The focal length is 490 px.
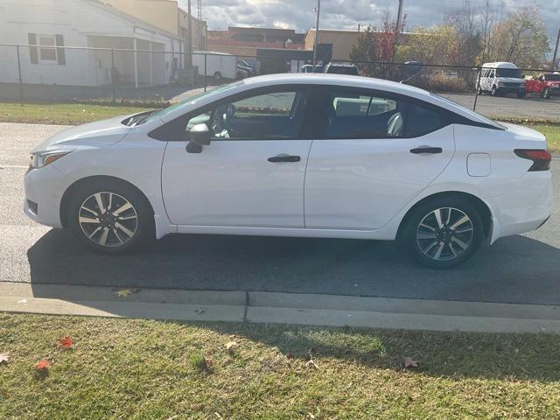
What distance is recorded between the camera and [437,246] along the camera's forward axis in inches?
179

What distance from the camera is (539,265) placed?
4.80 m

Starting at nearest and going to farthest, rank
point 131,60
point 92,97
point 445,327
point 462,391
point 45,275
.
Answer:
point 462,391, point 445,327, point 45,275, point 92,97, point 131,60

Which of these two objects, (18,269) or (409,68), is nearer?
(18,269)

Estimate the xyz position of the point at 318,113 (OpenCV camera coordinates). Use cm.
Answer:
(35, -86, 434)

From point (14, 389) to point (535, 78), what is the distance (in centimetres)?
4387

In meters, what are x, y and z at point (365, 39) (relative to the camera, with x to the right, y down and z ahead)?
(7.22, -14.40, 41.25)

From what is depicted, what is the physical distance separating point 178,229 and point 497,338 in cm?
276

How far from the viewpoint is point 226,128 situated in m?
4.45

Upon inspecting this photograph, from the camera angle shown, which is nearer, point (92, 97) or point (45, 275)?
point (45, 275)

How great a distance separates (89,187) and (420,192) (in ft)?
9.66

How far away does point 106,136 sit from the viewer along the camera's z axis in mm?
4352

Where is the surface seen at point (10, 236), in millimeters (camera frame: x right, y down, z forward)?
(-2712, 269, 4914)

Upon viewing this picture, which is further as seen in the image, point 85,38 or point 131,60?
point 131,60

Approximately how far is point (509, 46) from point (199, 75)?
30175mm

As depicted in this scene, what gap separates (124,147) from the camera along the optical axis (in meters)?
4.28

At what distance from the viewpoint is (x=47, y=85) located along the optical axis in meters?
27.6

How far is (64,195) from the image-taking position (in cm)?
439

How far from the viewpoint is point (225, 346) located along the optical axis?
124 inches

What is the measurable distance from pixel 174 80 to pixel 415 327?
119 ft

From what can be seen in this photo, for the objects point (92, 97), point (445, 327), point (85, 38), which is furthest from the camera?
point (85, 38)

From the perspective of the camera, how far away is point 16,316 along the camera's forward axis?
11.1ft

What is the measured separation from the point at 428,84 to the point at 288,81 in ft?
96.6
